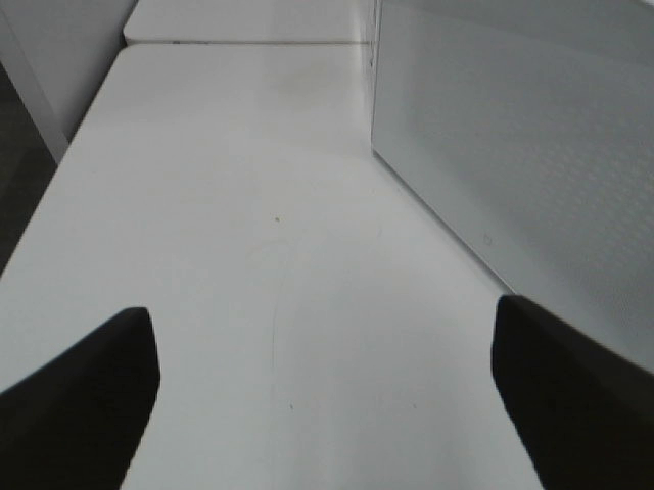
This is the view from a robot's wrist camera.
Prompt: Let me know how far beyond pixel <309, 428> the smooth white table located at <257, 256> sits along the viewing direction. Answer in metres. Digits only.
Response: 0.106

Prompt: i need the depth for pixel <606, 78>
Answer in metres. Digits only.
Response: 0.281

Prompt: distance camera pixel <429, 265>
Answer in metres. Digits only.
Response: 0.456

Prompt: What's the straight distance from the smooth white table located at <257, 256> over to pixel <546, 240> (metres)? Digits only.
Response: 0.245

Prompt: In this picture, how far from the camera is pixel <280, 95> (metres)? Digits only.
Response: 0.642

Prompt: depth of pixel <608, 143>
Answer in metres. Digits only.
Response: 0.296

